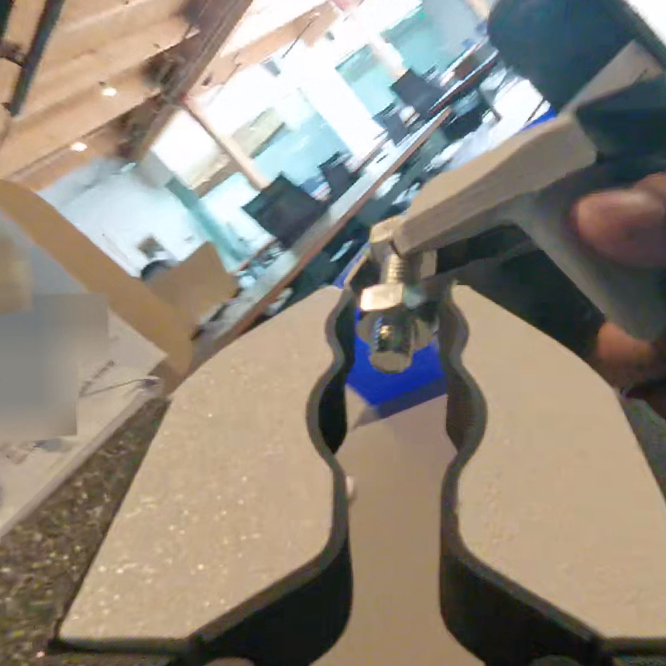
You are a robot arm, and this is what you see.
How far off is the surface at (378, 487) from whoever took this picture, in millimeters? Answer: Approx. 453 mm
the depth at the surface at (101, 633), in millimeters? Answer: Approx. 65 mm
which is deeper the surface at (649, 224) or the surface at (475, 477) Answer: The surface at (649, 224)
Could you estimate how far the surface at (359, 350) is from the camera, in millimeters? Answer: Approx. 533 mm
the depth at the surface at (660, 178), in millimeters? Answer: Approx. 145 mm
